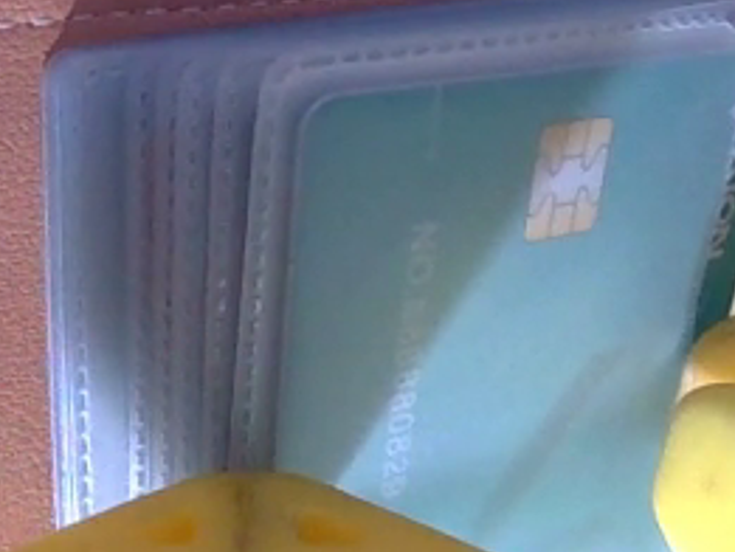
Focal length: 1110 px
<question>The spot at pixel column 271, row 530 — depth (centimeters)?</question>
<answer>It's roughly 8.2 centimeters from the lens.</answer>
<question>I want to know how far the teal credit card @ column 471, row 288 is from the spot at pixel column 440, row 432. Give it in centimeters.</question>
<answer>Roughly 1.4 centimeters.</answer>
<question>If I'm looking through this camera, how far away is the teal credit card @ column 471, row 288 (centimeters)?</question>
<answer>Looks like 9.9 centimeters.</answer>
<question>Please determine whether the spot at pixel column 409, row 133 is closer to the camera than the spot at pixel column 620, row 418. Return a boolean.</question>
<answer>True</answer>
<question>What's the z-distance of the spot at pixel column 440, row 432 from the camera (centimeters)?</question>
<answer>Close to 10.5 centimeters.</answer>
<question>How far does the camera sit from the spot at pixel column 12, row 497 (centimeters)?</question>
<answer>Looks like 9.2 centimeters.</answer>
